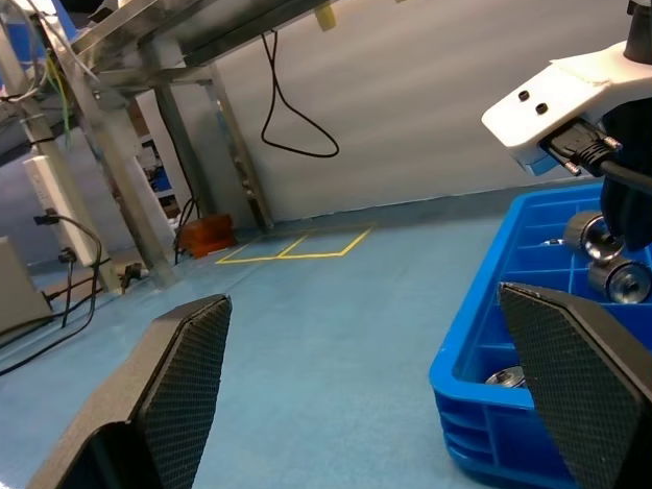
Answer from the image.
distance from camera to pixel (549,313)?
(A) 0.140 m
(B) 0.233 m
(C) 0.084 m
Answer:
C
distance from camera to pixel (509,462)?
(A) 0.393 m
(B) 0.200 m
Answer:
B
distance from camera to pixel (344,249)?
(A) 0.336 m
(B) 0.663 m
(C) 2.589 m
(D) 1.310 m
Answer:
B
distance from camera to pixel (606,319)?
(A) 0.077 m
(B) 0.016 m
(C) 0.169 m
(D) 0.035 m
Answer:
A
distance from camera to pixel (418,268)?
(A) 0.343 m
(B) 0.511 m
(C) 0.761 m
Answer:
B
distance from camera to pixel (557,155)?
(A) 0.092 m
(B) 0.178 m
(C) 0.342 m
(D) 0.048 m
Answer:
B
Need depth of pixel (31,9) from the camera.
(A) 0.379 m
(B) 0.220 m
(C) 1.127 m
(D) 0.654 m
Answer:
D
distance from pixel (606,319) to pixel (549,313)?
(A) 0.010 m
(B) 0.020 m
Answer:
A
